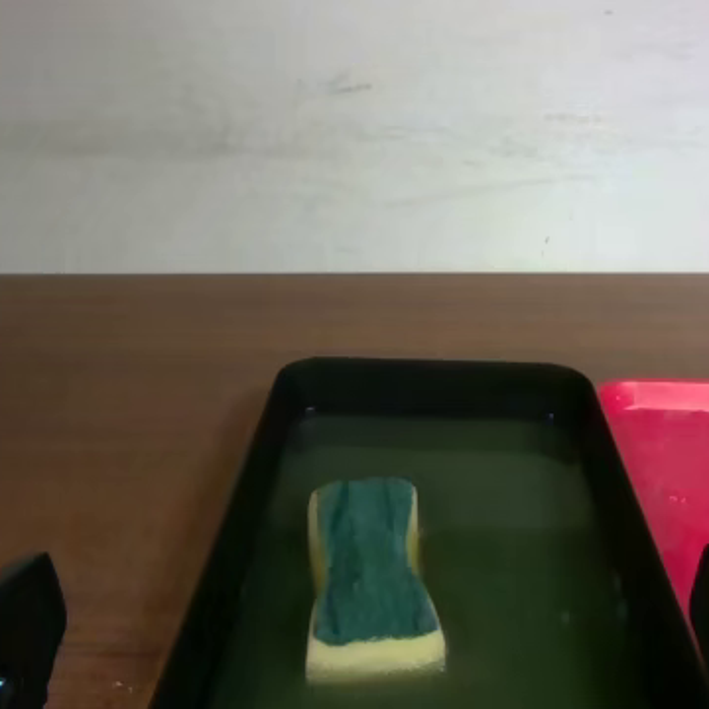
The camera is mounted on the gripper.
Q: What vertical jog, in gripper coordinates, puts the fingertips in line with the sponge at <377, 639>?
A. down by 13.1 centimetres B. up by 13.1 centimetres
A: A. down by 13.1 centimetres
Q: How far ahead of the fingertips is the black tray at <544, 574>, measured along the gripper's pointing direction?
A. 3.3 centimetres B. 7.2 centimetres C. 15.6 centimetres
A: C. 15.6 centimetres
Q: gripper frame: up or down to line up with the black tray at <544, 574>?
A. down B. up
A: A. down
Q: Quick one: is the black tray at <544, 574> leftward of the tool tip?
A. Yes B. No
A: B. No
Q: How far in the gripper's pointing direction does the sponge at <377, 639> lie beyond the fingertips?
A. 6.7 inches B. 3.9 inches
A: B. 3.9 inches
